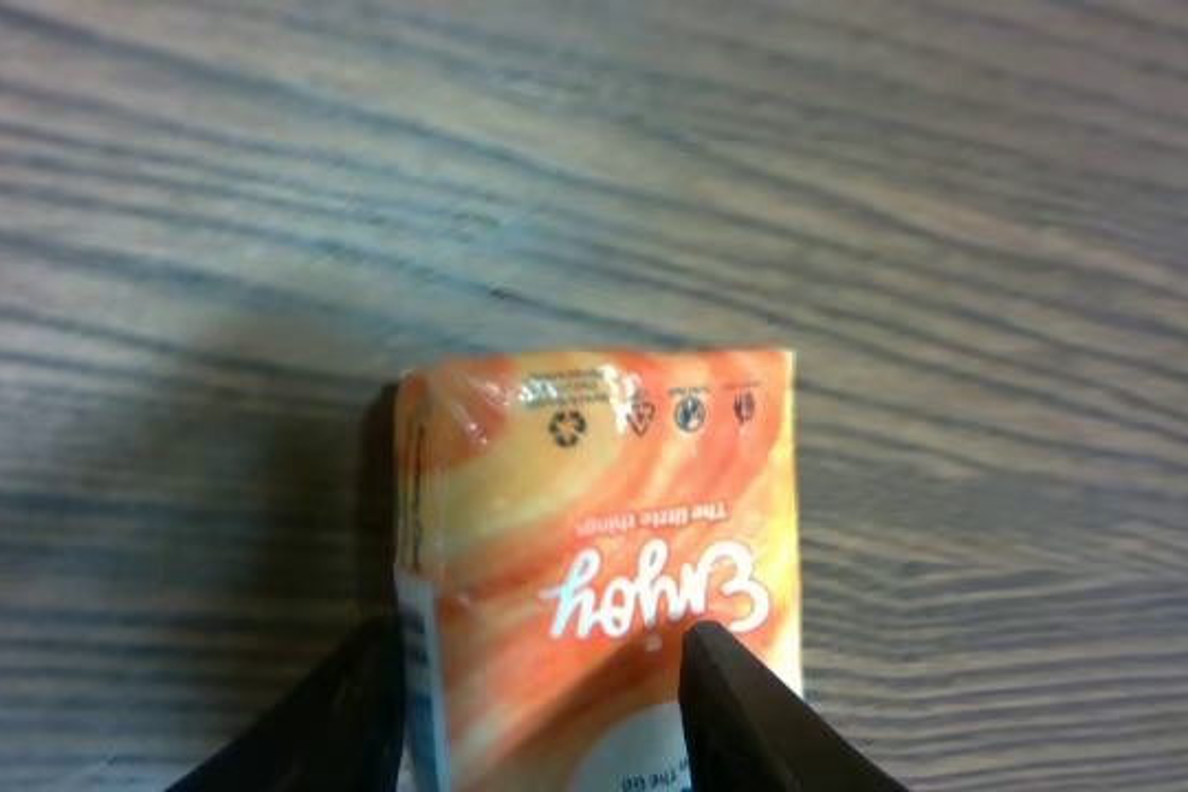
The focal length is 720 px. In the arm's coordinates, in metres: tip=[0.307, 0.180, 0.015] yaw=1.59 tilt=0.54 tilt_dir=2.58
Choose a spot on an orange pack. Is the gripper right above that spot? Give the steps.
Orange pack: pixel (612, 551)
Where the gripper would land: (548, 655)
Offset right in the image ≈ 0.005 m
Offset up in the image ≈ 0.016 m
Image right, in the arm's axes = (cos(yaw), sin(yaw)) = (cos(1.59), sin(1.59)) = (-0.019, 1.000)
Image up, in the arm's axes = (-sin(yaw), cos(yaw)) = (-1.000, -0.019)
Move = offset right × image right + offset up × image up = 0.005 × (-0.019, 1.000) + 0.016 × (-1.000, -0.019) = (-0.016, 0.005) m
Goal = tip + move = (0.307, 0.180) + (-0.016, 0.005) = (0.291, 0.185) m
Distance to move = √((-0.016)² + 0.005²) = 0.017 m
Lined up (within 0.02 m)? 0.017 < 0.02, so yes
